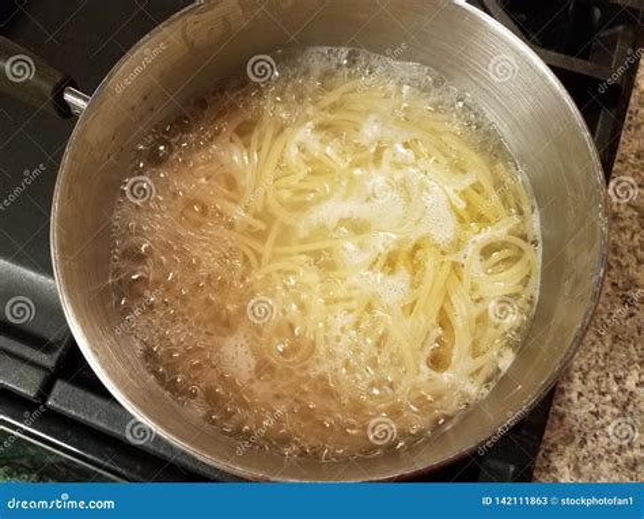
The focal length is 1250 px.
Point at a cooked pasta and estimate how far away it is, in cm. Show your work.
Position in the image: (328, 257)
Edges: (112, 281), (535, 228)
Apparent size = √((535 − 112)² + (281 − 228)²) = 426 px
Real size ≈ 21.0 cm
Distance from the camera = focal length × real size / apparent size = 1250 × 21.0 / 426 = 61.6 cm
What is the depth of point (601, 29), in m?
0.645
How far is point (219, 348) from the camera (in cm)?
60.2
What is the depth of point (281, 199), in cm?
62.3
